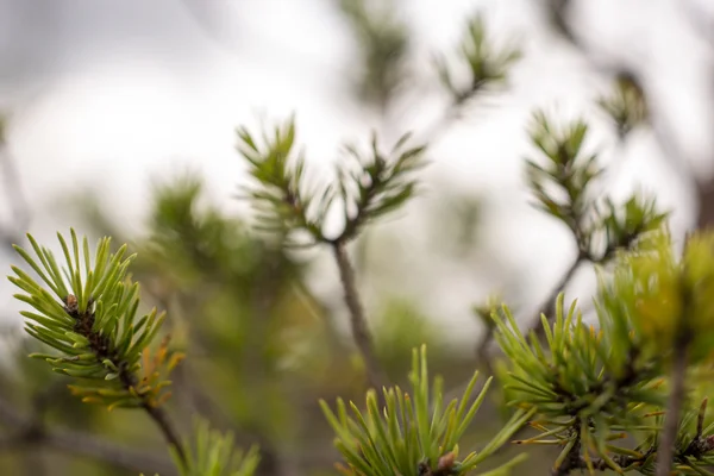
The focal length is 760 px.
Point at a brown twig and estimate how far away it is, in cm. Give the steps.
Pixel: (124, 373)
Edge pixels: (67, 298), (186, 463)
Apparent size = √((186 - 67)² + (463 - 298)²) = 203 px
Actual size ≈ 8.9 cm
Depth = focal length × actual size / apparent size = 760 × 8.9 / 203 = 33.3 cm
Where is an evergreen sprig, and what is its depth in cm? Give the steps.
Pixel: (352, 185)
Edge pixels: (245, 189), (414, 185)
Apparent size = √((414 - 245)² + (189 - 185)²) = 169 px
Actual size ≈ 9.1 cm
Depth = focal length × actual size / apparent size = 760 × 9.1 / 169 = 40.9 cm
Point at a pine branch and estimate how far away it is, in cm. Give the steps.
Pixel: (358, 317)
Edge pixels: (337, 240), (379, 390)
Apparent size = √((379 - 337)² + (390 - 240)²) = 156 px
Actual size ≈ 8.5 cm
Depth = focal length × actual size / apparent size = 760 × 8.5 / 156 = 41.4 cm
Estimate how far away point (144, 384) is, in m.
0.358
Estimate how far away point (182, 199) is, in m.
0.531
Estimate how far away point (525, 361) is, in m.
0.306
